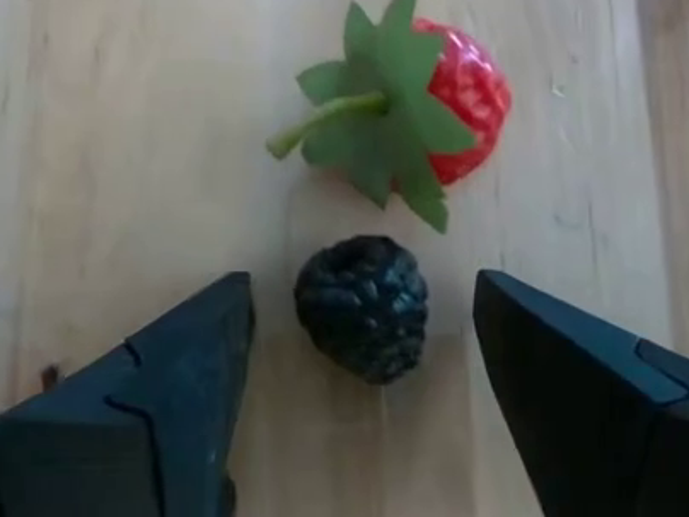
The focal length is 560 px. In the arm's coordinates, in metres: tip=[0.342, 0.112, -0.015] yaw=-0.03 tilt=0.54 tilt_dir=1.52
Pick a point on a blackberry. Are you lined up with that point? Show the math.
Blackberry: pixel (364, 307)
Spot straight below the gripper: (373, 304)
Error right in the picture ≈ -0.003 m
Error up in the picture ≈ -0.001 m
Picture right, in the arm's axes = (cos(yaw), sin(yaw)) = (cos(-0.03), sin(-0.03)) = (1.000, -0.030)
Picture up, in the arm's axes = (-sin(yaw), cos(yaw)) = (0.030, 1.000)
Move = error right × picture right + error up × picture up = -0.003 × (1.000, -0.030) + (-0.001) × (0.030, 1.000) = (-0.003, -0.001) m
Goal = tip + move = (0.342, 0.112) + (-0.003, -0.001) = (0.339, 0.111) m
Length of the move = √((-0.003)² + (-0.001)²) = 0.003 m
Lined up (within 0.02 m)? 0.003 < 0.02, so yes
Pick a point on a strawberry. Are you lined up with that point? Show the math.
Strawberry: pixel (449, 96)
Spot straight below the gripper: (373, 304)
Error right in the picture ≈ 0.010 m
Error up in the picture ≈ 0.032 m
Picture right, in the arm's axes = (cos(yaw), sin(yaw)) = (cos(-0.03), sin(-0.03)) = (1.000, -0.030)
Picture up, in the arm's axes = (-sin(yaw), cos(yaw)) = (0.030, 1.000)
Move = error right × picture right + error up × picture up = 0.010 × (1.000, -0.030) + 0.032 × (0.030, 1.000) = (0.011, 0.032) m
Goal = tip + move = (0.342, 0.112) + (0.011, 0.032) = (0.353, 0.144) m
Length of the move = √(0.011² + 0.032²) = 0.034 m
Lined up (within 0.02 m)? 0.034 ≥ 0.02, so no
